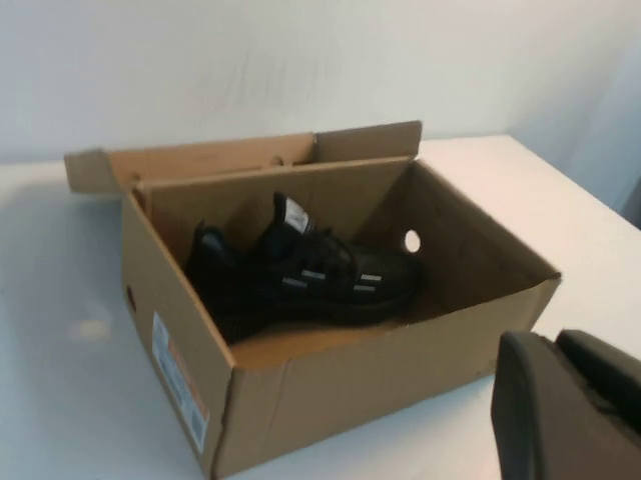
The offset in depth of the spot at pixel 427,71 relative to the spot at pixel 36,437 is 48.0 centimeters.
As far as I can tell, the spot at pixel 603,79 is 111.8 centimeters from the camera.
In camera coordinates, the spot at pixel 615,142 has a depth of 127.9 centimeters.
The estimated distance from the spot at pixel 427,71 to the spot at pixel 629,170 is 71.2 centimeters.
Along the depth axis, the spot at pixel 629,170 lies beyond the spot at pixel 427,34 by 50.3 centimeters.
